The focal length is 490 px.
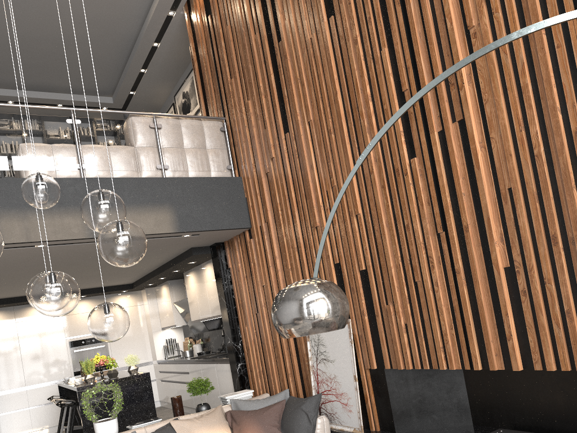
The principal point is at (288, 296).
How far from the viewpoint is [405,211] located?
3630 millimetres

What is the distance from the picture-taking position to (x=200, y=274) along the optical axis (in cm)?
742

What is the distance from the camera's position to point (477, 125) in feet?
9.99

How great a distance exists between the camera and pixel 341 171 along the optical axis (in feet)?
13.9

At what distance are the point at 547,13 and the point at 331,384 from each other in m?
3.22

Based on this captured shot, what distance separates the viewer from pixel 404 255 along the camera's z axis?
3.70 metres

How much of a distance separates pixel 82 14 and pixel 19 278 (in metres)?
3.58

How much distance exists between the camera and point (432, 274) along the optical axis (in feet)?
11.4

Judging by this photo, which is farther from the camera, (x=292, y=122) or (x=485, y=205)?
(x=292, y=122)

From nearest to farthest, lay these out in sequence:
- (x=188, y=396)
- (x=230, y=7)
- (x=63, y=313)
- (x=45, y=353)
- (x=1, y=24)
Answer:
(x=63, y=313)
(x=230, y=7)
(x=1, y=24)
(x=188, y=396)
(x=45, y=353)

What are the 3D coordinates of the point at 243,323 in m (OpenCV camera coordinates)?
(-0.57, 0.34, 6.23)

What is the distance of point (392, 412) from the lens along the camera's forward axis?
13.5ft

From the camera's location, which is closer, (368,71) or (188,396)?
(368,71)

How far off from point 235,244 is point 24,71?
4.66m

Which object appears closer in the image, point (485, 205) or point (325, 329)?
point (325, 329)

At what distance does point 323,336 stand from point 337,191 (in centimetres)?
135

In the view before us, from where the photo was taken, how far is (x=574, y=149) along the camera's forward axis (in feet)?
8.49

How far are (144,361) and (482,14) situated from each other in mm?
8263

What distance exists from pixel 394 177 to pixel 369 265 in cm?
74

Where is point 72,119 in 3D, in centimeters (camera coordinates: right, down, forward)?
(-215, -176, 491)

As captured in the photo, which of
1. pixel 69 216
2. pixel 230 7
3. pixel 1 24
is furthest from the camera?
pixel 1 24

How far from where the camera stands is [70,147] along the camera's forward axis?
192 inches

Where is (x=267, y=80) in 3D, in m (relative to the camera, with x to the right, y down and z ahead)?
(-0.21, -2.20, 5.02)
